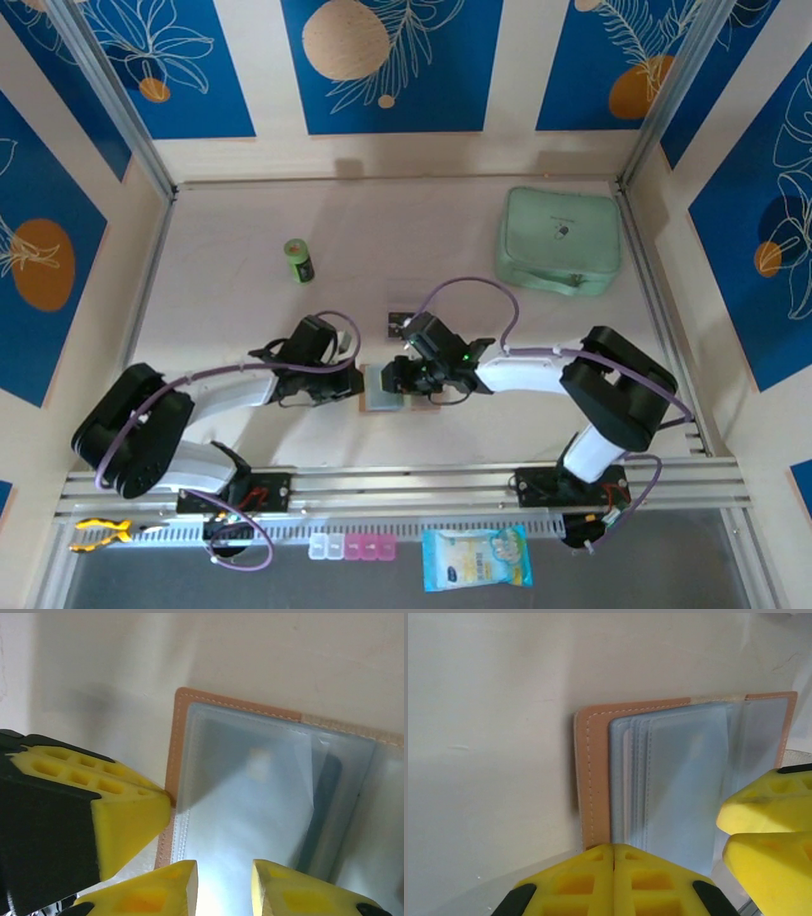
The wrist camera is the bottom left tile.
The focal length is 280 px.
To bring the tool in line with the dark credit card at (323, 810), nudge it right.
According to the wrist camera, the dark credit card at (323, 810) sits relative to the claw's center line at 2.2 centimetres up.
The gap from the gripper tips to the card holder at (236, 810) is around 2.6 centimetres.
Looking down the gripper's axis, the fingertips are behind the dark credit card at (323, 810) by 0.6 centimetres.
